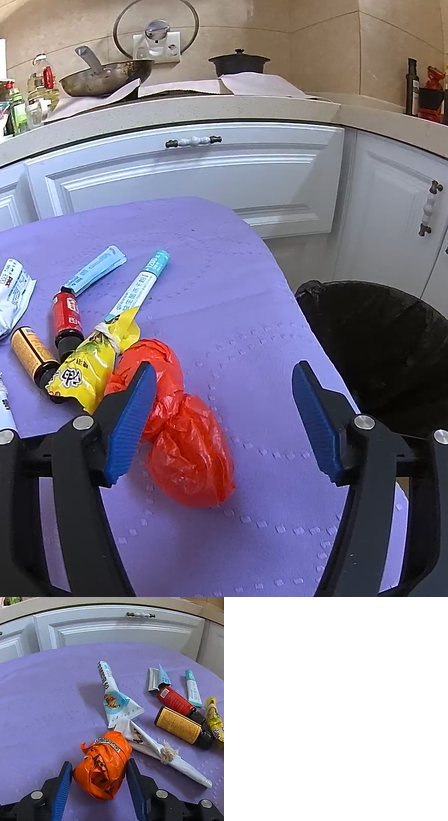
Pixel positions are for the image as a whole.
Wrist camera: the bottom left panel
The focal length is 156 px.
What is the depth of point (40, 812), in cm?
6.6
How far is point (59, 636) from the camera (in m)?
0.485
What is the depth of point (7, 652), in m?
0.497
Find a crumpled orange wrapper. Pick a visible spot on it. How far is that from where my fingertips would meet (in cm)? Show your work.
Where the fingertips would meet: pixel (98, 767), depth ≈ 13.1 cm
Crumpled orange wrapper: pixel (103, 765), depth ≈ 10.1 cm
Forward = object depth − fingertip depth = 10.1 − 13.1 = -3.0 cm
Right of the fingertips ≈ 0.3 cm
Down from the fingertips ≈ -0.9 cm
Straight-line distance = √(forward² + right² + down²) = √((-3.0)² + 0.3² + (-0.9)²) = 3.1 cm
